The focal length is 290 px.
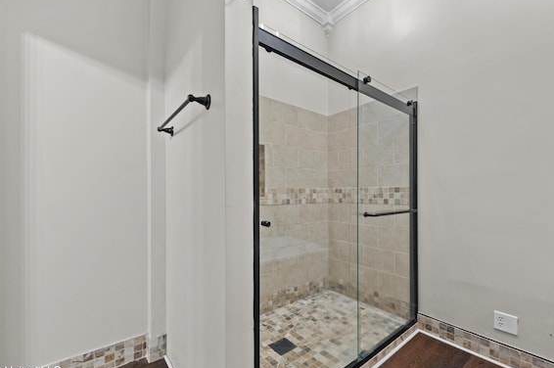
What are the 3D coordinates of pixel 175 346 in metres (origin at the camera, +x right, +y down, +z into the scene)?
(-0.51, 0.82, 1.47)

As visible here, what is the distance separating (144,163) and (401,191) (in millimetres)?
1574

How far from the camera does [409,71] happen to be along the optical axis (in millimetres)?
1903

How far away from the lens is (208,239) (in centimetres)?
112

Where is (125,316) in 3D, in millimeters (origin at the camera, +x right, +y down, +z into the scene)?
(-802, 707, 1570)

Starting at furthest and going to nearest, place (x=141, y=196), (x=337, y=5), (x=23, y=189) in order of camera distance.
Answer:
(x=337, y=5)
(x=141, y=196)
(x=23, y=189)

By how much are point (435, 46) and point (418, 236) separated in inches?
48.3

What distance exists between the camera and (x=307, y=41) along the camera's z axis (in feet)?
7.94

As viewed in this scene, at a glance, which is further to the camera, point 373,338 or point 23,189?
point 373,338

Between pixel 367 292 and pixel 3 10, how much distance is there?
2.33 m

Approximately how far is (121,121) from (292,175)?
37.6 inches

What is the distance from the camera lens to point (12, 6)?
51.4 inches

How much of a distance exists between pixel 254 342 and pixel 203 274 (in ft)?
1.08

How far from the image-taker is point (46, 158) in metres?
1.37

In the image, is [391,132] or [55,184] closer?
[55,184]

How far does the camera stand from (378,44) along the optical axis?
2.12m

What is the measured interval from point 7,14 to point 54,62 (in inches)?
9.1

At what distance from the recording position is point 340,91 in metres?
1.77

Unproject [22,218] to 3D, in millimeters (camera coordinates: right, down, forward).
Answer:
(-1124, 153, 1319)

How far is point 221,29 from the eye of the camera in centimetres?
101

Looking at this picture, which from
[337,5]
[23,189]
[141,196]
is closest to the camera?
[23,189]

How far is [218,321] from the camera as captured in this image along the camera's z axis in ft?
3.45

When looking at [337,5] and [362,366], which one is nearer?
[362,366]
